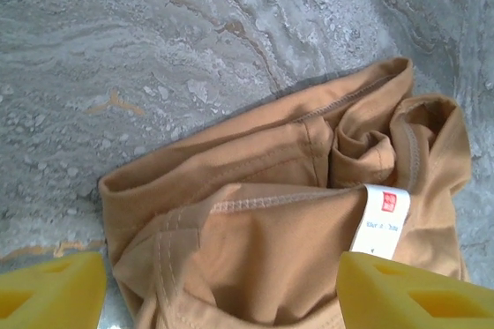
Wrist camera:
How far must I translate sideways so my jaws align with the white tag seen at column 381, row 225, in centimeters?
Right by 6.5 cm.
